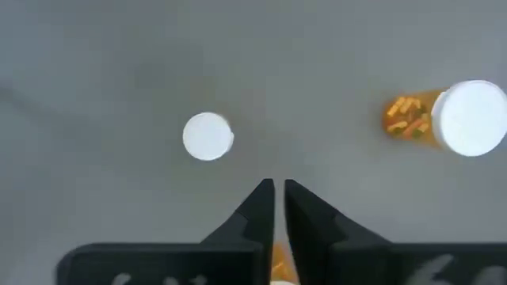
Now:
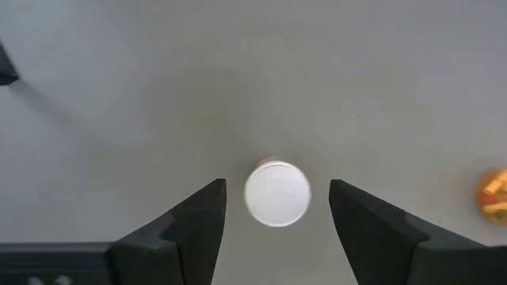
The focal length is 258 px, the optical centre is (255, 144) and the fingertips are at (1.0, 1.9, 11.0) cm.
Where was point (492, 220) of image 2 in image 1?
[395, 137]
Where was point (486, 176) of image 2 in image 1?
[387, 105]
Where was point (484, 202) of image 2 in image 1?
[387, 124]
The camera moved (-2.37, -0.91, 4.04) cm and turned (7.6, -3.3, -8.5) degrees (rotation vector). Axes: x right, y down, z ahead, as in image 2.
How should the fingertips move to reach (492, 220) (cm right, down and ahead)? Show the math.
Match in image 1: (395, 137)
Lens distortion: small
With the camera's turn undone = (395, 137) rotated by (-7.6, 3.3, 8.5) degrees = (413, 194)
Shift in x = 413 - 492 = -79 px
Pixels from centre = 413 - 255 = 158 px
Depth = (focal length * move right - pixels from centre * move ahead) / shift = (258 * (-2.37) - 158 * 4.04) / (-79) = (-611.46 - 638.32) / (-79) = -1249.78 / (-79) = 15.8 cm
Right of the camera ~ 14.7 cm
Down from the camera ~ 4.7 cm
From the fingertips = (right, down, depth) - fingertips = (14.7, 4.7, 15.8) - (1.0, 1.9, 11.0) = (13.7, 2.8, 4.8) cm
If I closed now, would that point be between the fingertips? no
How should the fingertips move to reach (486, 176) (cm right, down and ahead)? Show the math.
Match in image 1: (387, 105)
Lens distortion: small
With the camera's turn undone = (387, 105) rotated by (-7.6, 3.3, 8.5) degrees = (407, 160)
Shift in x = 407 - 486 = -79 px
Pixels from centre = 407 - 255 = 152 px
Depth = (focal length * move right - pixels from centre * move ahead) / shift = (258 * (-2.37) - 152 * 4.04) / (-79) = (-611.46 - 614.08) / (-79) = -1225.54 / (-79) = 15.5 cm
Right of the camera ~ 14.1 cm
Down from the camera ~ 1.9 cm
From the fingertips = (right, down, depth) - fingertips = (14.1, 1.9, 15.5) - (1.0, 1.9, 11.0) = (13.1, 0.0, 4.5) cm
If I closed now, would that point be between the fingertips? no
